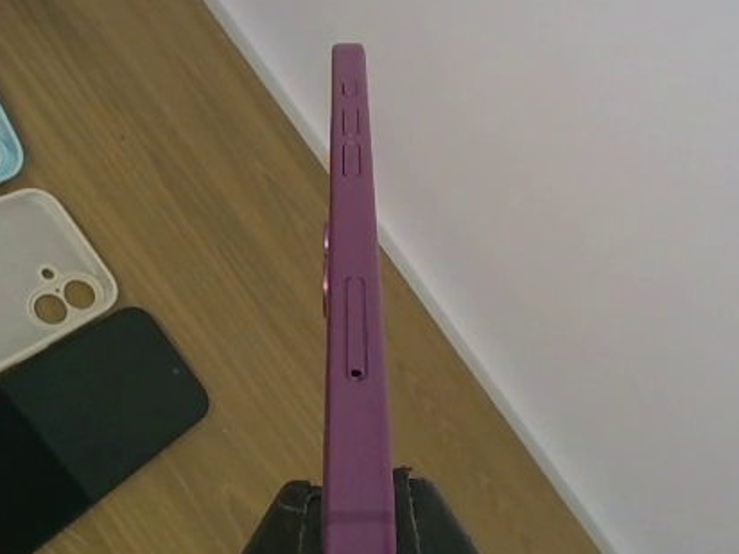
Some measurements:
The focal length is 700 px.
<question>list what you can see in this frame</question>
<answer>A purple phone held upright, a dark phone lying flat, a pale phone case, the edge of a light blue item, a wood-look surface, a plain wall and dark gripper fingers.</answer>
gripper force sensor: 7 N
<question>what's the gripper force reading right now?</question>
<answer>The gripper force reads 7 N.</answer>
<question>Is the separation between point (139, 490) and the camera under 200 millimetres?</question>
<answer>nope</answer>
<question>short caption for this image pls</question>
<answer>Gripper holding a slim phone edge-on</answer>
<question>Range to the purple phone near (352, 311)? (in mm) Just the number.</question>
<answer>103</answer>
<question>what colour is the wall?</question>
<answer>The wall is white.</answer>
